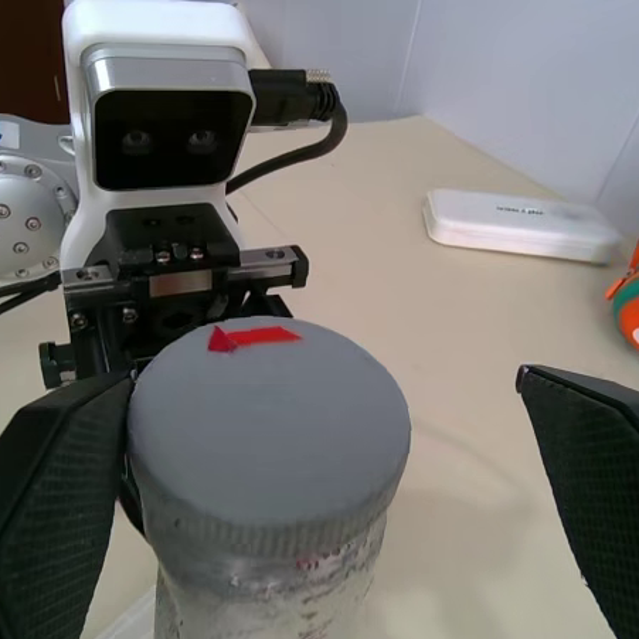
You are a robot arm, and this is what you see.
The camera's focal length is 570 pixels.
1. the lid, width
(Unit: metres) Leave out the unit.
0.046
2. Camera-to-lid range? (Unit: metres) Leave out the unit.
0.090
